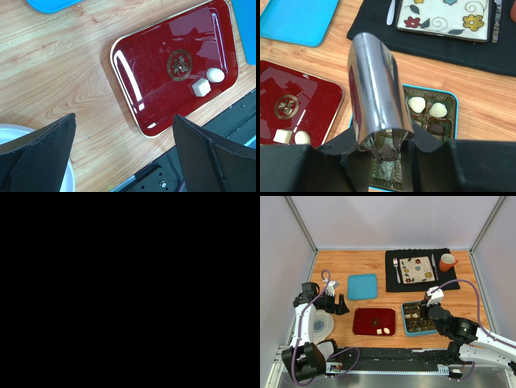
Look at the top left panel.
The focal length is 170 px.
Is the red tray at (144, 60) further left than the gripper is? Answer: No.
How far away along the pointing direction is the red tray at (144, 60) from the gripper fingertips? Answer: Approx. 14.0 cm.
